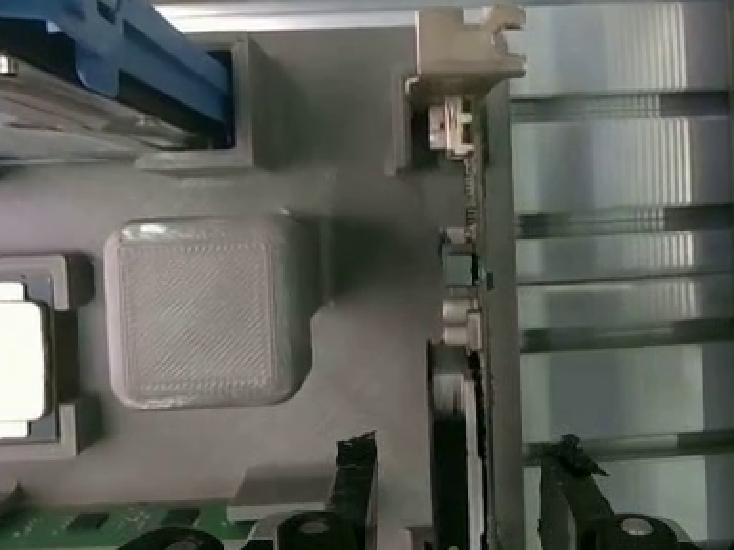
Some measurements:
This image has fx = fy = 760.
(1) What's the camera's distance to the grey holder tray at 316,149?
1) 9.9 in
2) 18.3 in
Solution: 1
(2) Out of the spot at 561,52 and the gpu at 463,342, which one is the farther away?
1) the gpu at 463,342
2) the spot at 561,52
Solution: 2
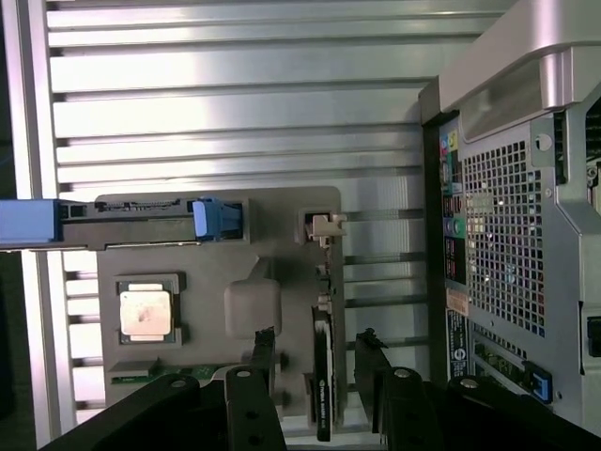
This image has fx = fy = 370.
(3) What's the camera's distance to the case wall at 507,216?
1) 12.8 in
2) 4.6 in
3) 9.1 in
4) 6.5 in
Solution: 3
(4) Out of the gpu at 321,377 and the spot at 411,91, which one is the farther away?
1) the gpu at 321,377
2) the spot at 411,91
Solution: 2
